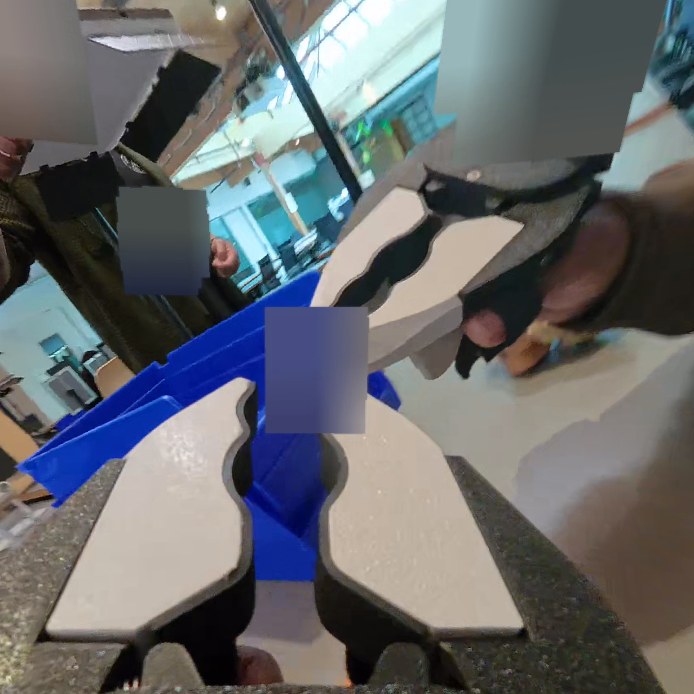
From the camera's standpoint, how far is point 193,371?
0.537 metres

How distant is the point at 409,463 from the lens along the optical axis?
0.304 ft

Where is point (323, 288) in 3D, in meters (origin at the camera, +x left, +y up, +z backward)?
(0.012, 0.023, -0.206)

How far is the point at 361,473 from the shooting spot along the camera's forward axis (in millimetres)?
89

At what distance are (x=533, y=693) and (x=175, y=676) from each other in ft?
0.146

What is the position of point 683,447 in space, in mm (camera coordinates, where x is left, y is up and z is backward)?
(-188, -62, -280)

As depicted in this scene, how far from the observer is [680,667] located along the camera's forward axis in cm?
17.9

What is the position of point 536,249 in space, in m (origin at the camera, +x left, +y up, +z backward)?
(-0.067, 0.033, -0.186)

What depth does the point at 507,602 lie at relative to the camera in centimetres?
6.5

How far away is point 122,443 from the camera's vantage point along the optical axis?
0.296 m

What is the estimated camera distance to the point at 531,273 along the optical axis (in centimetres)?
19.0

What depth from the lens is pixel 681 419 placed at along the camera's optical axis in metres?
0.301

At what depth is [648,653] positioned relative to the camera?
18.8cm
